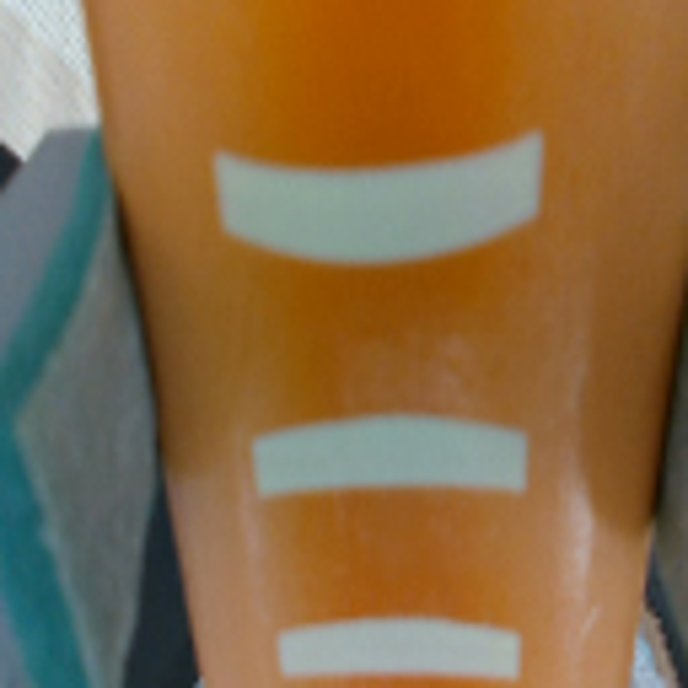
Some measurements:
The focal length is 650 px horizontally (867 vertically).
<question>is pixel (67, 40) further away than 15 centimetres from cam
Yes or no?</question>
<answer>yes</answer>
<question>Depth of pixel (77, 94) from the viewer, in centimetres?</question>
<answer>Depth: 25.8 centimetres.</answer>
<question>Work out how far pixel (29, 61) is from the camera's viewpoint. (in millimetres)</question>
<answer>251 millimetres from the camera.</answer>
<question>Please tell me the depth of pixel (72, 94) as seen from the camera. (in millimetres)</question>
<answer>Somewhere near 258 millimetres.</answer>
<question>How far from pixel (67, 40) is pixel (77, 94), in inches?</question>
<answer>Looks like 0.6 inches.</answer>
